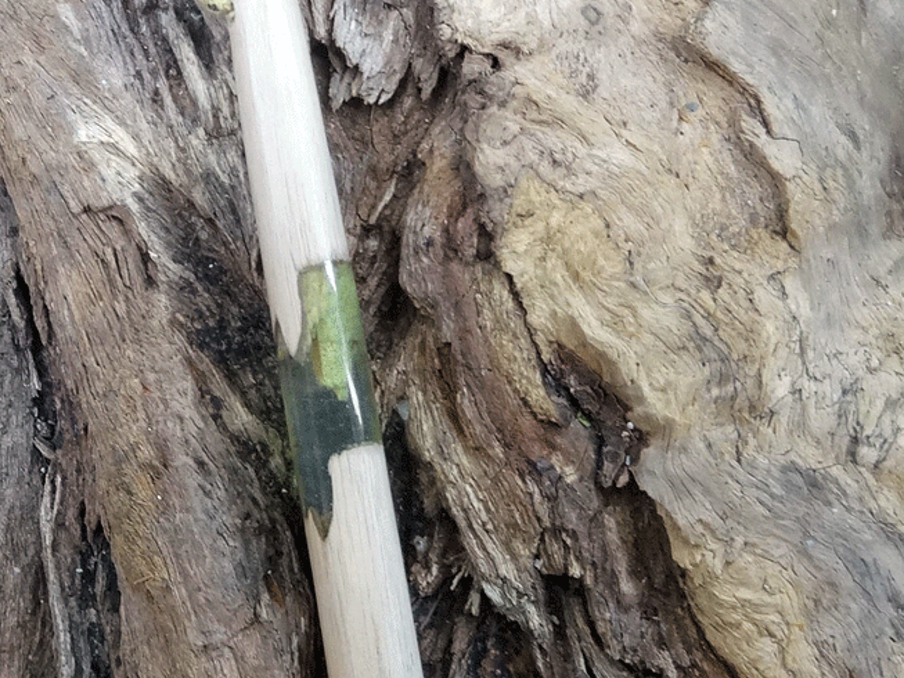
Input: Can you estimate how wide the green resin inlay actually is?
Output: 0.3 in
Input: The green resin inlay, length end to end?
1) 0.9 in 2) 0.5 in
Output: 1)
Input: Give me the range from the camera to the green resin inlay.
1) 4.5 in 2) 2.9 in
Output: 1)
Input: The elongated pendant — depth?
1) 13.2 in 2) 9.2 in 3) 6.4 in 4) 4.5 in
Output: 4)
